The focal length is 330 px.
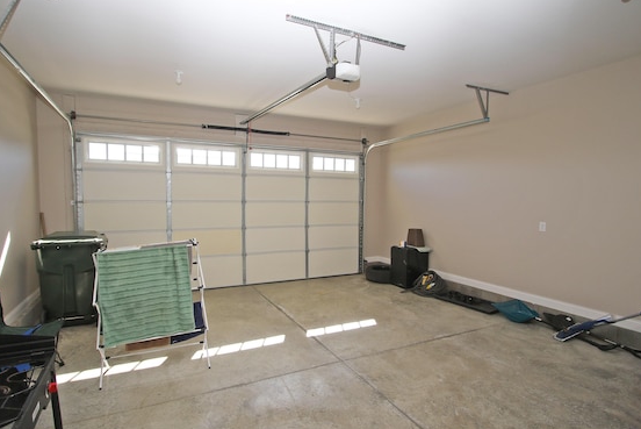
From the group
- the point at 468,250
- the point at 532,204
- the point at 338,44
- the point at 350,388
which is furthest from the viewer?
the point at 468,250

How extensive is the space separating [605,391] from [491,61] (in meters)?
3.24

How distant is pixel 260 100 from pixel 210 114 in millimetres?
1079

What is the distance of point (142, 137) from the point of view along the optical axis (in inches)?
203

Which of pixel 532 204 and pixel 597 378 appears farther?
pixel 532 204

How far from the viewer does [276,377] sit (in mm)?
2845

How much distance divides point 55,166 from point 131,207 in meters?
1.15

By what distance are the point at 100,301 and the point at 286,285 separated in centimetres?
359

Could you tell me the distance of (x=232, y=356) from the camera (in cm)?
321

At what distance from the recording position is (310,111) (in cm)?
582

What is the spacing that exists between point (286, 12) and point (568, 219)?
399cm

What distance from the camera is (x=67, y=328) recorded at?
378cm

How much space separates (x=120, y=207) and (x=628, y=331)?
668 centimetres

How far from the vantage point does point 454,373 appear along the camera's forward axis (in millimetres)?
2990

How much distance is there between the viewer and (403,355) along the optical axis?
3336mm

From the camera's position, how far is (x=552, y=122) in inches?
173

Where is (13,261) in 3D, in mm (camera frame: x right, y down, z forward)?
(-3487, 528, 3598)

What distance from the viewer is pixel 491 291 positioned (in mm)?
5122

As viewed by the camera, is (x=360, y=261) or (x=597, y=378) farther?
(x=360, y=261)

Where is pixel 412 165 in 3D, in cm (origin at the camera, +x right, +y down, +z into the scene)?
(175, -93, 655)

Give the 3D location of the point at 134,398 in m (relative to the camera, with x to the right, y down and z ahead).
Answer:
(-1.45, 1.43, 2.48)

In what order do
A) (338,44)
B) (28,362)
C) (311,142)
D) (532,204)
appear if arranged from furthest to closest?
(311,142)
(532,204)
(338,44)
(28,362)

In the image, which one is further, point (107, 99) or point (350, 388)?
point (107, 99)
